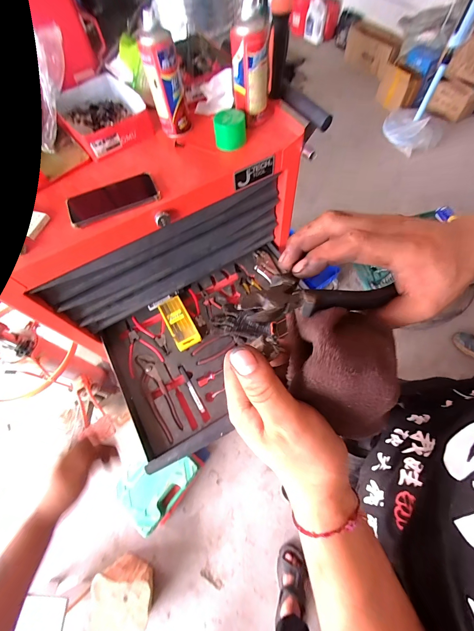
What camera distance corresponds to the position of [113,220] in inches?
19.83

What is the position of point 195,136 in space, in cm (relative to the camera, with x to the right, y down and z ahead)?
(-8.8, -38.3, 58.3)

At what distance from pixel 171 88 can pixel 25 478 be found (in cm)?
162.8

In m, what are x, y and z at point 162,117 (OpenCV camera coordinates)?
(-0.158, -0.418, 0.575)

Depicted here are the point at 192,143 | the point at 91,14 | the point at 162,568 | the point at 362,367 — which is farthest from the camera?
the point at 162,568

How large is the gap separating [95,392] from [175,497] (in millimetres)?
529

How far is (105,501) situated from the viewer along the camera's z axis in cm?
119.1

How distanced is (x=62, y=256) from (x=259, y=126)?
0.475 metres

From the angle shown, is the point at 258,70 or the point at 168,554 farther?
the point at 168,554

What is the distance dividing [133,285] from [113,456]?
1.231 feet

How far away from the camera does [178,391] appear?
2.312 ft

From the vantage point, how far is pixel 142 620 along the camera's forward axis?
2.946ft

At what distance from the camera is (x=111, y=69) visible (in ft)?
2.014

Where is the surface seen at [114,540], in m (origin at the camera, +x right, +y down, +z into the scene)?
(-0.511, 0.944, 1.138)

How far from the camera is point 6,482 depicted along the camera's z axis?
4.095 feet

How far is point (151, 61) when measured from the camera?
484mm

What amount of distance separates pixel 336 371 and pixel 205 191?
0.477m

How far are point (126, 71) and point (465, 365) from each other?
1735 mm

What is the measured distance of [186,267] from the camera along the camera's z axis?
2.343 feet

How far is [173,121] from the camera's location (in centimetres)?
56.9

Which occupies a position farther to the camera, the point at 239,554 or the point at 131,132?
the point at 239,554

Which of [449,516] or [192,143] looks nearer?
[449,516]

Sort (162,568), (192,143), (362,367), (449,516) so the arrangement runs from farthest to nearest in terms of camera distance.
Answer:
(162,568)
(192,143)
(449,516)
(362,367)
